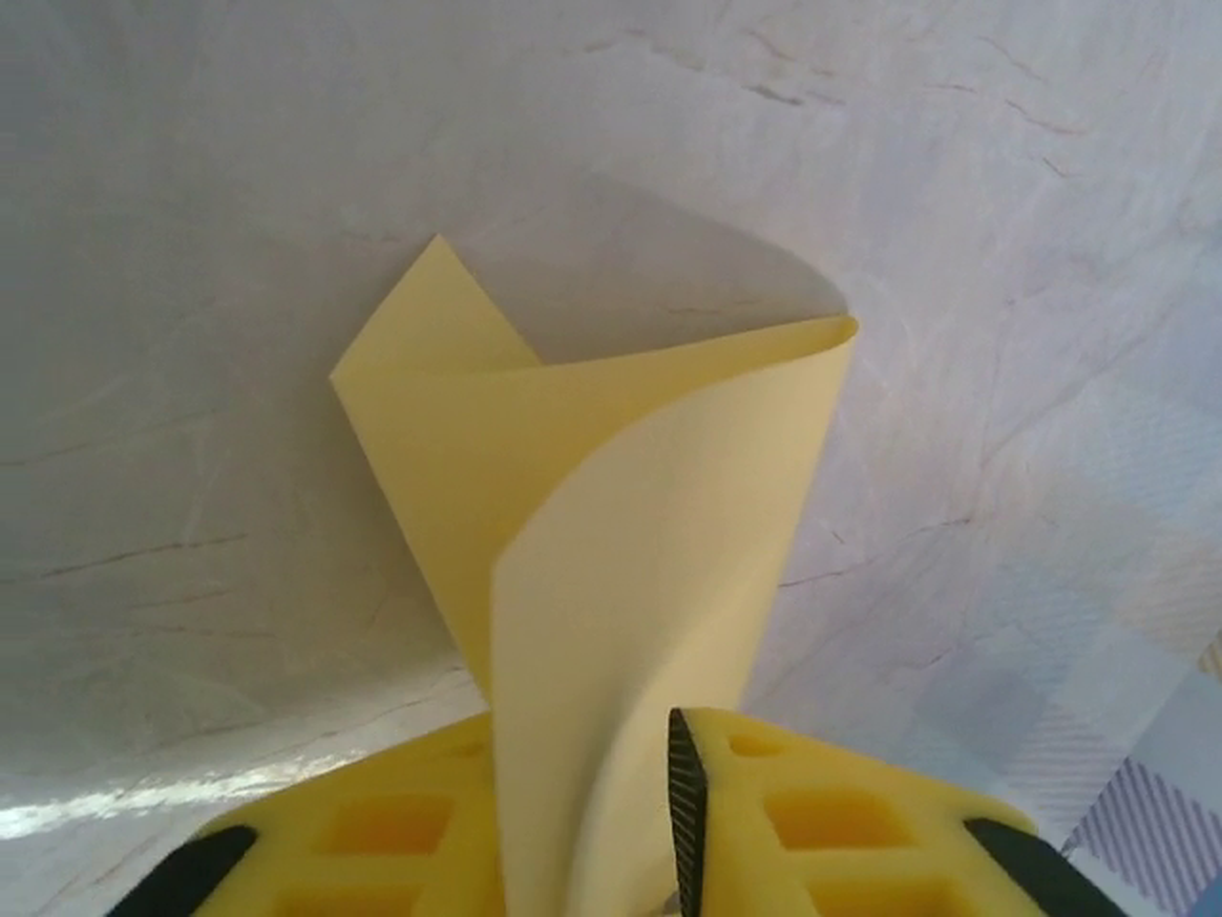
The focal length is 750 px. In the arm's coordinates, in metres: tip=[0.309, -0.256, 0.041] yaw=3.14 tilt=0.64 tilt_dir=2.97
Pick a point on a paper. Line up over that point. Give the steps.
Paper: at (596, 514)
Where the gripper would land: (515, 641)
Gap right in the image: about 0.009 m
Gap up in the image: about 0.024 m
Image right, in the arm's axes = (cos(yaw), sin(yaw)) = (cos(3.14), sin(3.14)) = (-1.000, 0.002)
Image up, in the arm's axes = (-sin(yaw), cos(yaw)) = (-0.002, -1.000)
Move = gap right * image right + gap up * image up = 0.009 * (-1.000, 0.002) + 0.024 * (-0.002, -1.000) = (-0.009, -0.024) m
Goal = tip + move = (0.309, -0.256) + (-0.009, -0.024) = (0.300, -0.280) m
Distance to move = sqrt((-0.009)^2 + (-0.024)^2) = 0.026 m
Lined up before the move (within 0.02 m)? 0.026 >= 0.02, so no
